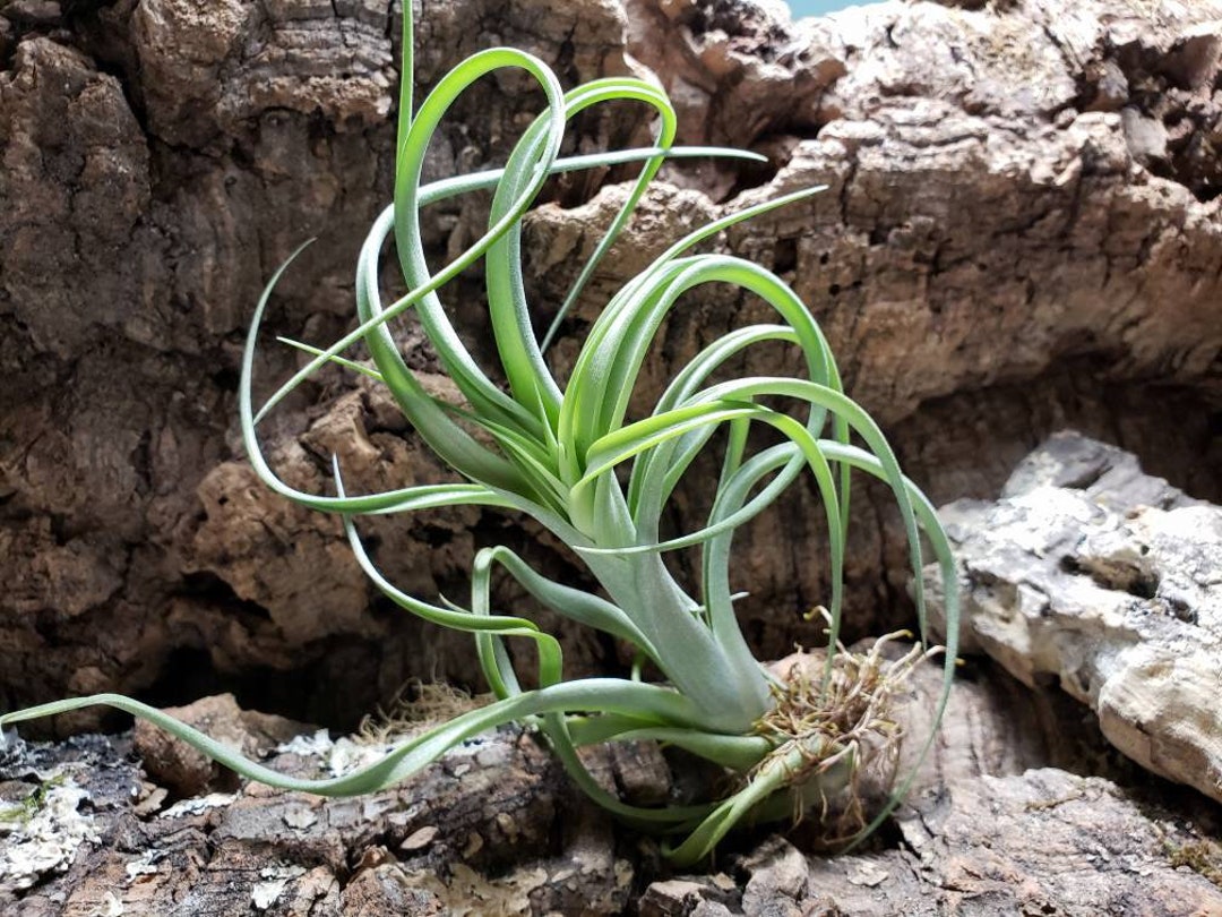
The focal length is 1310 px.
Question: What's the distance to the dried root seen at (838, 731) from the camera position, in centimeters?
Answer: about 28.9 cm

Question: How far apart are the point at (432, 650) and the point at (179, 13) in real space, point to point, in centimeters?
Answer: about 16.8 cm

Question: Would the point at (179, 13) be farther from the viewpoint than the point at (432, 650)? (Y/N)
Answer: N

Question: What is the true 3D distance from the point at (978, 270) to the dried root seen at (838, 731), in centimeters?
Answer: about 13.0 cm

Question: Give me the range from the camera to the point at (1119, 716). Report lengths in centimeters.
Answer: about 28.4 cm

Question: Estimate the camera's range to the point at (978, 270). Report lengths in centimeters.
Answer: about 34.2 cm

